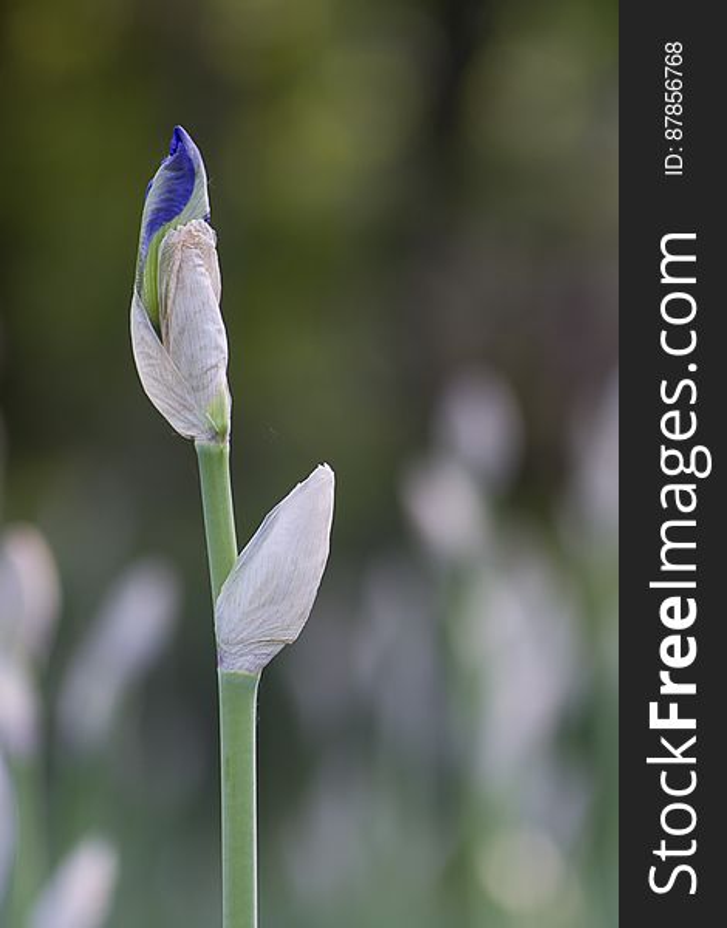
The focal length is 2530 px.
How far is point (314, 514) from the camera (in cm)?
55.6
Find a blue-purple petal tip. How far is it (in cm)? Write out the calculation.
Position in the image: (172, 184)
Edges: (141, 254), (191, 136)
Size in the image = √((191 - 141)² + (254 - 136)²) = 128 px
True size ≈ 2.7 cm
Depth = focal length × true size / size in the image = 2530 × 2.7 / 128 = 53.4 cm
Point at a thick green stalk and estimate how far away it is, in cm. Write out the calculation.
Position in the image: (238, 797)
Edges: (235, 673), (238, 927)
Size in the image = √((238 - 235)² + (927 - 673)²) = 254 px
True size ≈ 5.3 cm
Depth = focal length × true size / size in the image = 2530 × 5.3 / 254 = 52.8 cm
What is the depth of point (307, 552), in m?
0.551
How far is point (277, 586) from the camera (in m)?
0.541
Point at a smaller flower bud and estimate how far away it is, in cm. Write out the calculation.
Position in the image: (276, 577)
Edges: (232, 670), (328, 467)
Size in the image = √((328 - 232)² + (670 - 467)²) = 225 px
True size ≈ 4.8 cm
Depth = focal length × true size / size in the image = 2530 × 4.8 / 225 = 54.0 cm
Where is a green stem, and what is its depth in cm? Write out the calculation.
Position in the image: (217, 511)
Edges: (212, 443), (215, 600)
Size in the image = √((215 - 212)² + (600 - 443)²) = 157 px
True size ≈ 3.3 cm
Depth = focal length × true size / size in the image = 2530 × 3.3 / 157 = 53.2 cm
